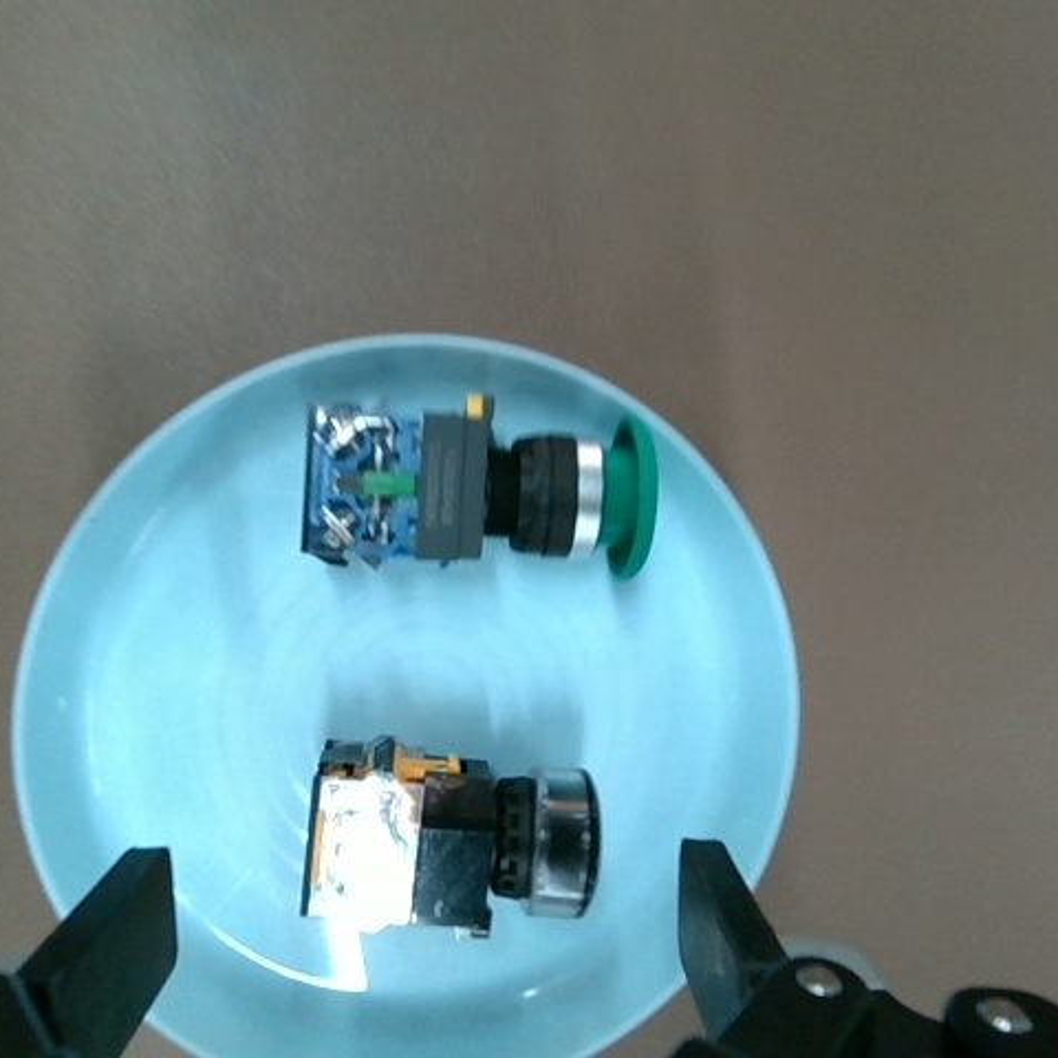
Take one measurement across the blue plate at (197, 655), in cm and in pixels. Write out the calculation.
Physical size ≈ 18.4 cm
Edges: (16, 696), (796, 696)
Size in pixels = 796 − 16 = 780 px
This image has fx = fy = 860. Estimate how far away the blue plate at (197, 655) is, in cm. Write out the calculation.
Depth = focal length × physical size / size in pixels = 860 × 18.4 / 780 = 20.3 cm
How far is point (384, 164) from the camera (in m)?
0.21
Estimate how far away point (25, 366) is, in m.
0.20
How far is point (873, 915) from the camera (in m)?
0.24
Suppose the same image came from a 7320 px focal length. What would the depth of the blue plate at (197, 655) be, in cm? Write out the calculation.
Depth = focal length × physical size / size in pixels = 7320 × 18.4 / 780 = 172.7 cm
